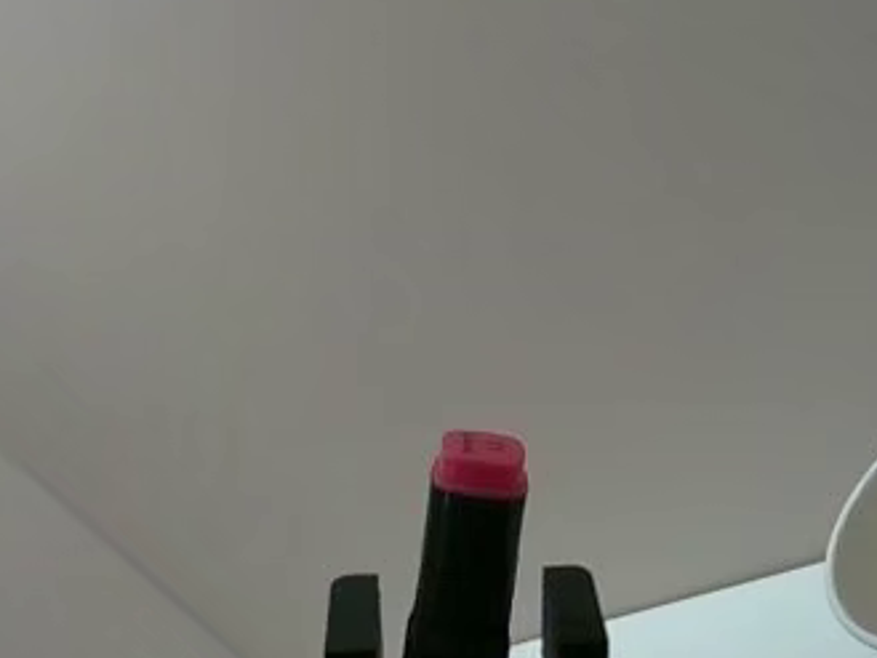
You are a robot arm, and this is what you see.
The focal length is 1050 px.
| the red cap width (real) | 1.3 cm |
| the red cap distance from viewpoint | 15.1 cm |
